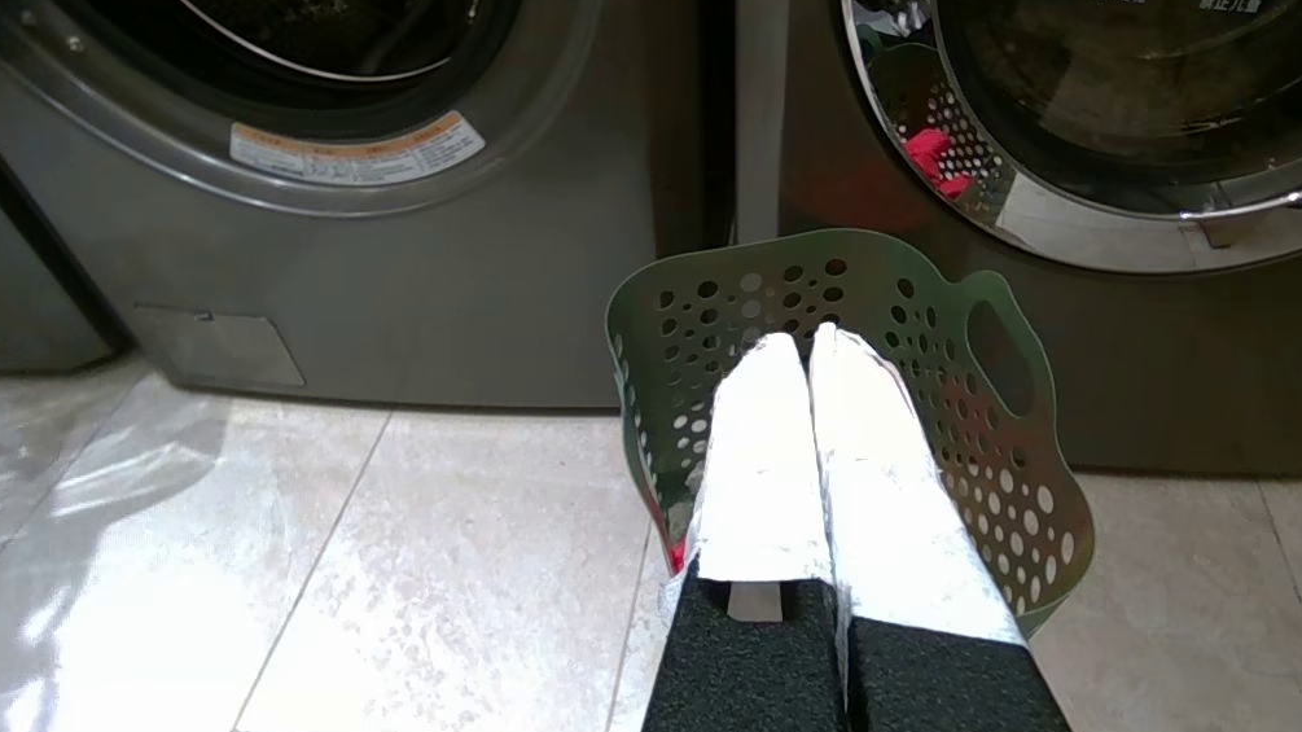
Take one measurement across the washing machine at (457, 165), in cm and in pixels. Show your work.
Actual size ~ 63.2 cm
Edge pixels: (7, 165), (700, 165)
Size in pixels = 700 - 7 = 693 px
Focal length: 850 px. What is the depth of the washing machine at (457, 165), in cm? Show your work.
Distance from the camera = focal length * actual size / size in pixels = 850 * 63.2 / 693 = 77.5 cm
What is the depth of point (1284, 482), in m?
0.918
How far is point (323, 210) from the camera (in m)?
0.769
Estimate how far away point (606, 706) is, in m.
0.745
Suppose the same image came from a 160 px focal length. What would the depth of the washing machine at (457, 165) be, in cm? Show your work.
Distance from the camera = focal length * actual size / size in pixels = 160 * 63.2 / 693 = 14.6 cm
